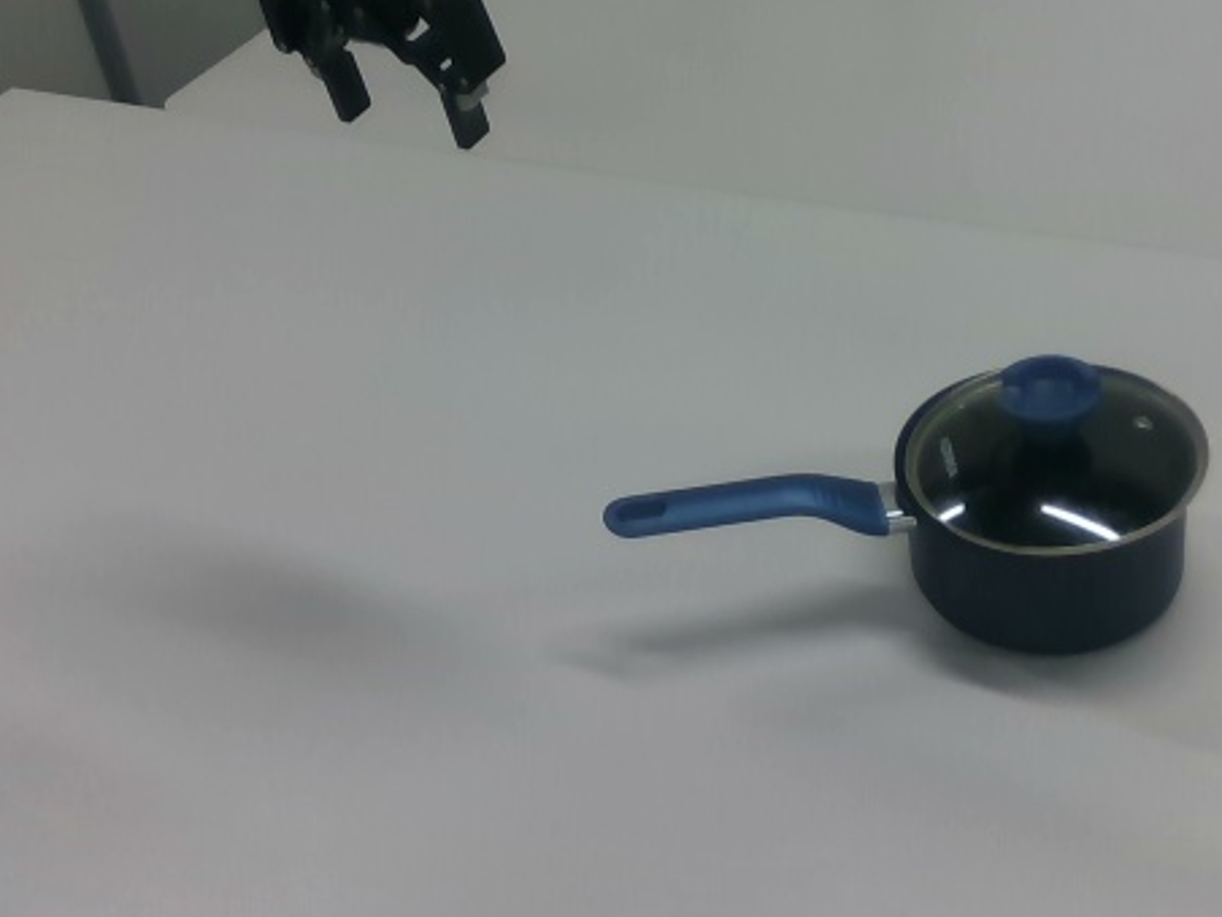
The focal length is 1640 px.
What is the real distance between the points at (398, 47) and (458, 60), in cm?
3.6
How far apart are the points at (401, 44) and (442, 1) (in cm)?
4.2
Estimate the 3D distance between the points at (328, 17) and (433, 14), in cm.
7.4
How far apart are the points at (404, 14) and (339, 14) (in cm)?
4.8
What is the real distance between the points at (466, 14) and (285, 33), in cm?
13.4
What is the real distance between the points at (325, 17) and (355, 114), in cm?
8.7
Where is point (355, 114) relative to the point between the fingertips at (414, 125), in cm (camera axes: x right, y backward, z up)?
-3.8, -2.2, 0.8
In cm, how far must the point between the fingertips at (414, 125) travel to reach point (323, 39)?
7.1
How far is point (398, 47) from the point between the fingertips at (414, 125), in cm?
7.7
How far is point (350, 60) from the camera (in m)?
0.934
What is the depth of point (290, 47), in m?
0.922
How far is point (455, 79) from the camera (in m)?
0.862
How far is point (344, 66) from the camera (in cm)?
93.2
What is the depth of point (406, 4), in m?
0.843
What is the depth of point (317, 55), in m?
0.912
